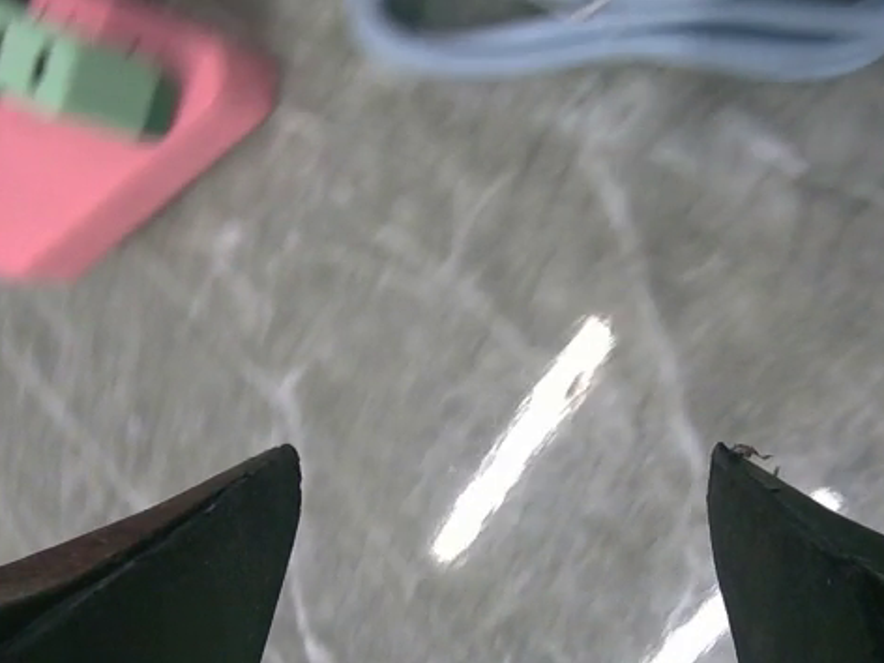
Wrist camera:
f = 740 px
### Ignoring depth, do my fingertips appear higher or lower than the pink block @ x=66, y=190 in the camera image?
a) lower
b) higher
a) lower

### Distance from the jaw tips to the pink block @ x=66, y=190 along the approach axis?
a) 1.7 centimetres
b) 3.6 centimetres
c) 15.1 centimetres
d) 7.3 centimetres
c) 15.1 centimetres

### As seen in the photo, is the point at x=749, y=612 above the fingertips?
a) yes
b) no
b) no

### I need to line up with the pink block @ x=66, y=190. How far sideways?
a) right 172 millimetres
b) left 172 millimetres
b) left 172 millimetres

